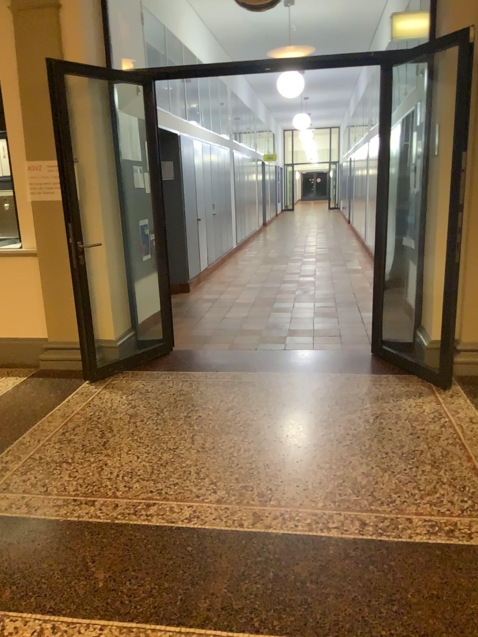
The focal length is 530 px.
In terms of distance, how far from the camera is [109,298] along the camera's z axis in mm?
4449

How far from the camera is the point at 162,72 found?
4258 millimetres

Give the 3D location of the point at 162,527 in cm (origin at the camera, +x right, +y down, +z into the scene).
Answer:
(-33, 94, 229)

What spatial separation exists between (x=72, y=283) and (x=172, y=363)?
102cm

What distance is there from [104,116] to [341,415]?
2.92 metres

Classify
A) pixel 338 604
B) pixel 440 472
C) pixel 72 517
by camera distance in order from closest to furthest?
pixel 338 604
pixel 72 517
pixel 440 472

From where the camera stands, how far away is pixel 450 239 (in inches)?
149

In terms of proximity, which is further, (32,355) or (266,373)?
(32,355)

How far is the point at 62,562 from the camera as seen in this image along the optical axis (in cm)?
210

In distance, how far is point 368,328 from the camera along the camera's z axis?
493 cm

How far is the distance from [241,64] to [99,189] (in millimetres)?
1532

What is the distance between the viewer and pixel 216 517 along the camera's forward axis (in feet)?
7.70

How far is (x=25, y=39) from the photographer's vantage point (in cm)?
392

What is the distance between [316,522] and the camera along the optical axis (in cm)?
228

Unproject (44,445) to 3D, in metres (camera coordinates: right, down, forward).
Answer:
(-1.12, 0.78, 3.07)

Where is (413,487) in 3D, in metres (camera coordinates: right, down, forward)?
(0.83, 0.84, 2.50)

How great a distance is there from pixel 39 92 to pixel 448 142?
9.97 feet

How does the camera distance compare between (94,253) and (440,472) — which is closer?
(440,472)

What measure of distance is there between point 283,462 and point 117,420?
1.17 meters

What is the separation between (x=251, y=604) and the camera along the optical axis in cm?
185

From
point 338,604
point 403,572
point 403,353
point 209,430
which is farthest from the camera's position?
point 403,353

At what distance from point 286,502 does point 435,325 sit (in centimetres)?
218

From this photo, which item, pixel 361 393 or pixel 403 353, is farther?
pixel 403 353
